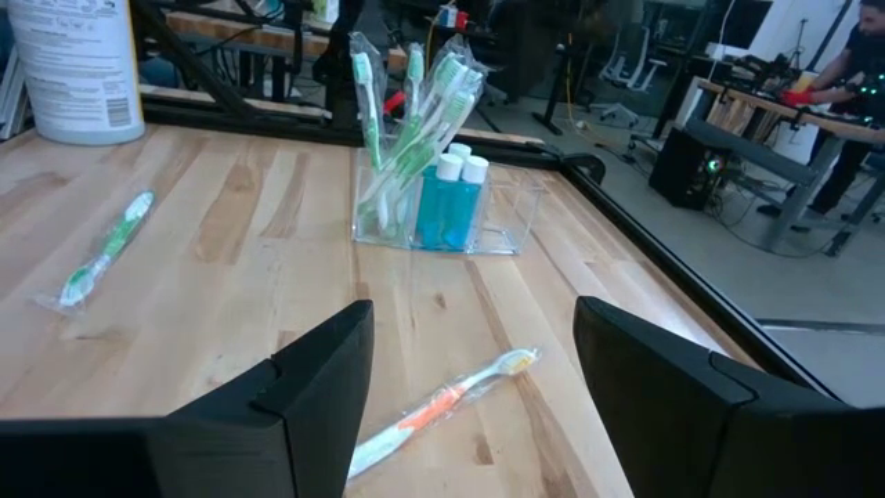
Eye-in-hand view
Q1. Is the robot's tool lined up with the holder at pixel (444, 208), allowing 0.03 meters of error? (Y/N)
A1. N

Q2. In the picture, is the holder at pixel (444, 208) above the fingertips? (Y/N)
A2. Y

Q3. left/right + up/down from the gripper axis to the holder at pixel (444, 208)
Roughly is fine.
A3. left: 1 centimeter; down: 6 centimeters

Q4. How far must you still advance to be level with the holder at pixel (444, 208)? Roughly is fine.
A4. approximately 33 centimeters

